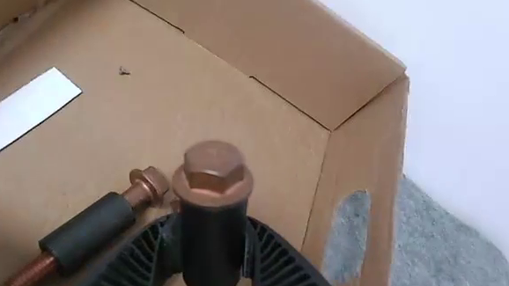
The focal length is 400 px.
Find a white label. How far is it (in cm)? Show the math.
Pixel: (22, 109)
Edges: (11, 94), (33, 126)
Size in pixels = sqrt((33 - 11)^2 + (126 - 94)^2) = 39 px
True size: about 1.8 cm
Depth = focal length * true size / size in pixels = 400 * 1.8 / 39 = 18.5 cm
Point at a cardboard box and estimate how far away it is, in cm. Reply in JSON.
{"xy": [236, 11], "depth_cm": 22.2}
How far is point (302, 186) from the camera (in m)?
0.231
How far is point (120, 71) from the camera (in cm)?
20.8
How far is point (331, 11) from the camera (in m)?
0.208
